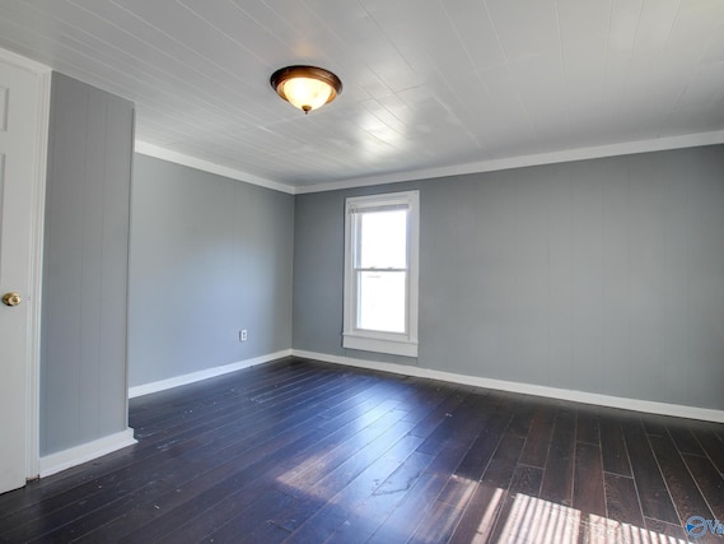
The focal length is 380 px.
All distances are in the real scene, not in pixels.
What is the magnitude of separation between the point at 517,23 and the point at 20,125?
2.68 meters

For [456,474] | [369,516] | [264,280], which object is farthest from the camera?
[264,280]

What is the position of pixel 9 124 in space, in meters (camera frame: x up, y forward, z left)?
(0.80, 2.07, 1.92)

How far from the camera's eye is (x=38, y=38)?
198 centimetres

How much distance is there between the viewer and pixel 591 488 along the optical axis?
2172mm

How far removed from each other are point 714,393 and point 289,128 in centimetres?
411

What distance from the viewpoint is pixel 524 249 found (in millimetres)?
3932

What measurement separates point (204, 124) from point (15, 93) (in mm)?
1214

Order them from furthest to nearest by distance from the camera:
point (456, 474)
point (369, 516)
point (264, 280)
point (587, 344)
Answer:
point (264, 280) > point (587, 344) > point (456, 474) > point (369, 516)

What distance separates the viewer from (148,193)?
143 inches

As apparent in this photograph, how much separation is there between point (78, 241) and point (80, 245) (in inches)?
1.1

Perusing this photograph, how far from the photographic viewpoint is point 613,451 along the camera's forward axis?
2.64 m

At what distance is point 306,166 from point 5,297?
2.93 meters

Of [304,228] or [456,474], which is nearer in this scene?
[456,474]

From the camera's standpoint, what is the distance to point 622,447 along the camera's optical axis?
2700 mm

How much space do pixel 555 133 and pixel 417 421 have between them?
8.67 ft

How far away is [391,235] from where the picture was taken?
4.78 m

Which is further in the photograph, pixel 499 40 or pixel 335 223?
pixel 335 223

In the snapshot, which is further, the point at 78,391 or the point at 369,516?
the point at 78,391

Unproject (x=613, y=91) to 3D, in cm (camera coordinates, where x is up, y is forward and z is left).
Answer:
(116, 251, -162)

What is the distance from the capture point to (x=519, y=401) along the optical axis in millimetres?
3638

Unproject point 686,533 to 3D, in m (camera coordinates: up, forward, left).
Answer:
(-1.21, 1.80, -1.50)

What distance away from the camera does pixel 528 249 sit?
12.8 ft
